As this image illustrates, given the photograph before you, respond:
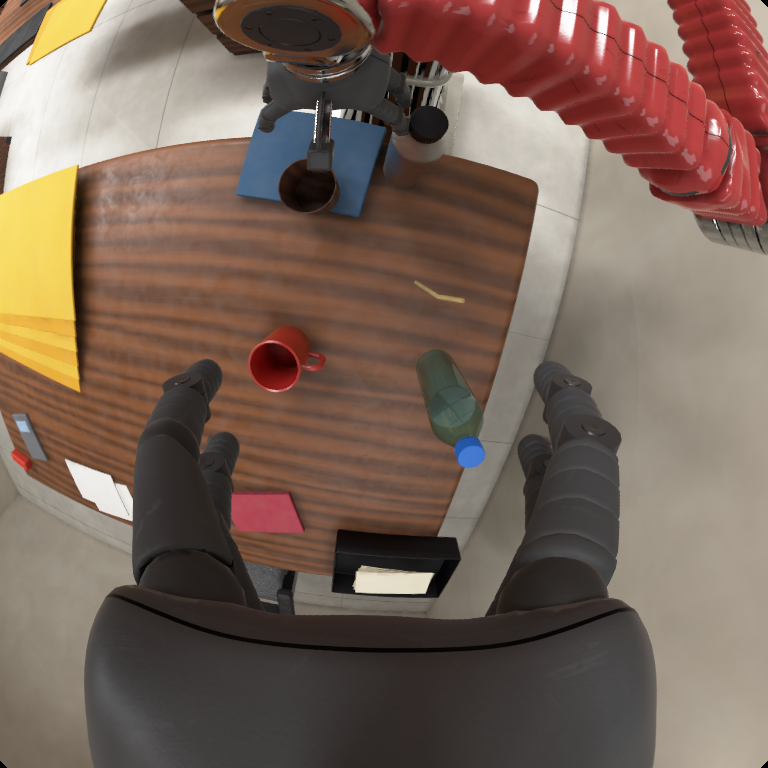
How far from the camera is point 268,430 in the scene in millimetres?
720

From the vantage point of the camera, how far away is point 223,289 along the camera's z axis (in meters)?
0.580

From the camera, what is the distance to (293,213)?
525mm

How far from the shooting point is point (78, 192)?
0.441m

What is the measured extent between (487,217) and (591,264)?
891 mm

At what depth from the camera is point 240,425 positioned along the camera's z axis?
0.714m

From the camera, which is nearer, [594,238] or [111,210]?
[111,210]

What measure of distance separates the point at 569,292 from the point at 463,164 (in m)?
1.034

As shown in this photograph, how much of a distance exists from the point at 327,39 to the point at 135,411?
36.35 inches

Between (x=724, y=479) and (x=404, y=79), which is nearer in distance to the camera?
(x=404, y=79)

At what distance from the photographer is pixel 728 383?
0.471 meters

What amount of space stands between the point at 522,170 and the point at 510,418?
1.205 m

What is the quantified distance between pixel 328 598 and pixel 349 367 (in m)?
2.574

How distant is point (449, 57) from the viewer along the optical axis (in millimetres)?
90

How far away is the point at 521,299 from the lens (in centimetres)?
133.4

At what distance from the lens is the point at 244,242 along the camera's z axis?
543 millimetres

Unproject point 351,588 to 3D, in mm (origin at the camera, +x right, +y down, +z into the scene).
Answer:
(-106, 670, 914)

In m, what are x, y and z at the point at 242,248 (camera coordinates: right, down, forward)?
(-0.273, -0.261, 0.548)

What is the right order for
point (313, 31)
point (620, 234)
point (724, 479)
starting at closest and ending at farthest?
point (313, 31) < point (724, 479) < point (620, 234)

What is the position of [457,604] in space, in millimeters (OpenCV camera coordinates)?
(521, 1563, 1891)

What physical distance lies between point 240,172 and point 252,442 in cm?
60.1

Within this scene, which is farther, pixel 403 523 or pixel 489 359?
pixel 403 523

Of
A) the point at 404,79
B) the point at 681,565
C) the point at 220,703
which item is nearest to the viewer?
the point at 220,703
